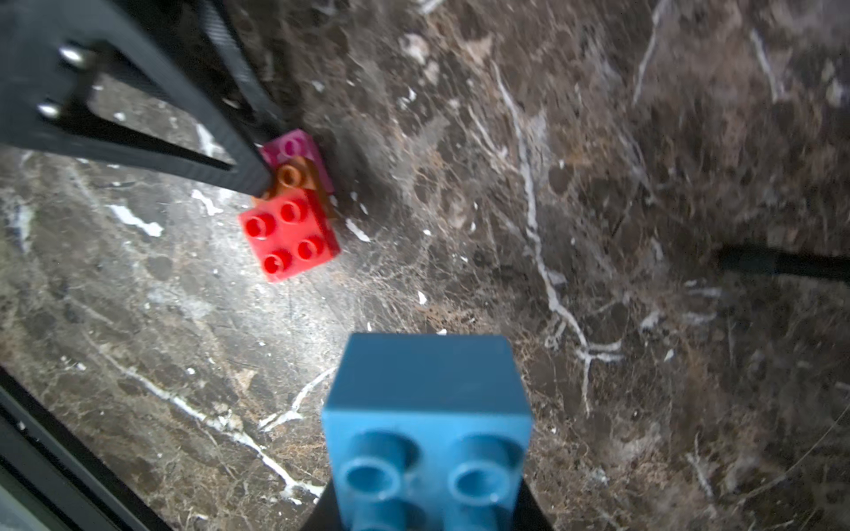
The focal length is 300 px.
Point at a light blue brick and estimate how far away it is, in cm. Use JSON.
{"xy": [428, 404], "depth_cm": 5.2}
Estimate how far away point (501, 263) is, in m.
0.197
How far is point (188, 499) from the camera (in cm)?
22.5
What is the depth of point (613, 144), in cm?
18.4
